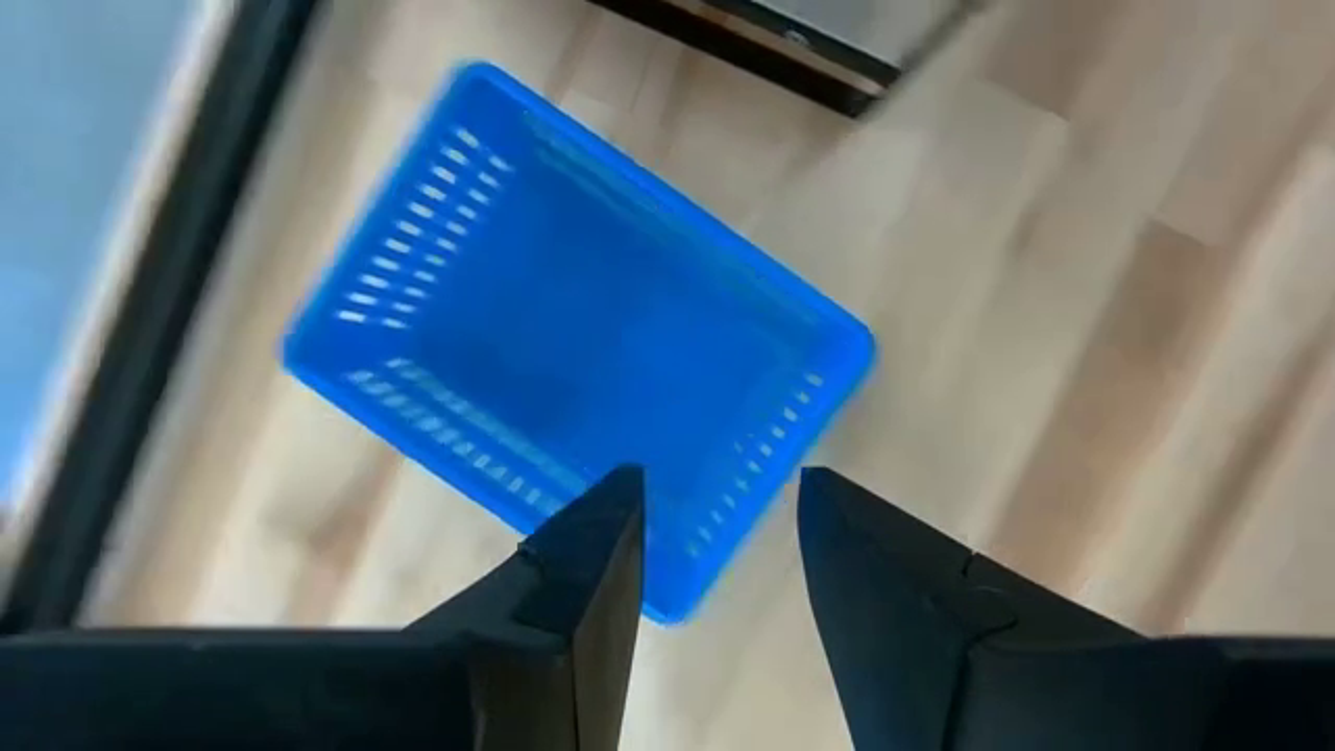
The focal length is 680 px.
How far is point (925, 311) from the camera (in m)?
0.264
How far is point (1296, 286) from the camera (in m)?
0.260
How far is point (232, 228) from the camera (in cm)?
26.6
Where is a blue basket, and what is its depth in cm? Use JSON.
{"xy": [549, 330], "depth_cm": 26.4}
